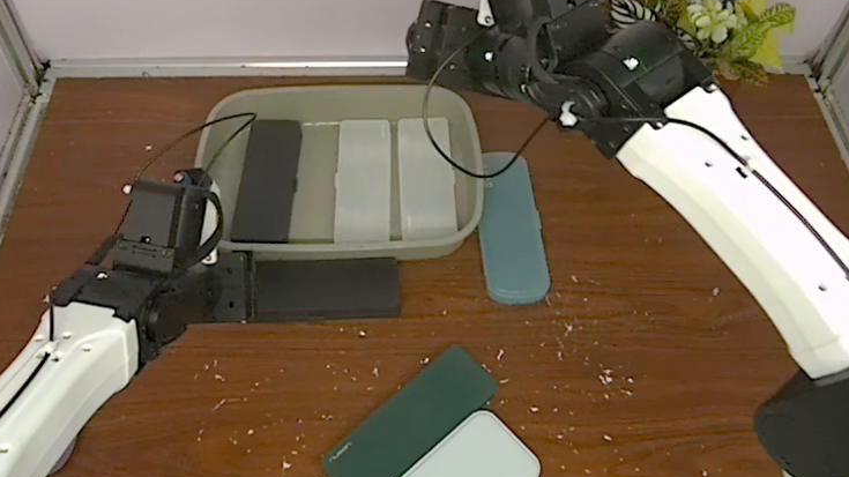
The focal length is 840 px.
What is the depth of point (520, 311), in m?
0.983
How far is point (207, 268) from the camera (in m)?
0.787
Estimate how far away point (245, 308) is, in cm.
78.7
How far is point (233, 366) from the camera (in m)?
0.946
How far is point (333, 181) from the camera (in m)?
1.082
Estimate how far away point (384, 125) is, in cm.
113.1
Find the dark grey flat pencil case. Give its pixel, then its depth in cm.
(360, 285), 99.0 cm
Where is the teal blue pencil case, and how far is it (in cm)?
(512, 228), 104.4 cm
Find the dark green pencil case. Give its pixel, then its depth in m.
(436, 404), 0.898 m
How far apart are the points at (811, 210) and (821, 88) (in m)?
0.856
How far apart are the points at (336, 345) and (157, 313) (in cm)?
37.2
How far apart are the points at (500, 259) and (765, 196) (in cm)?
52.8
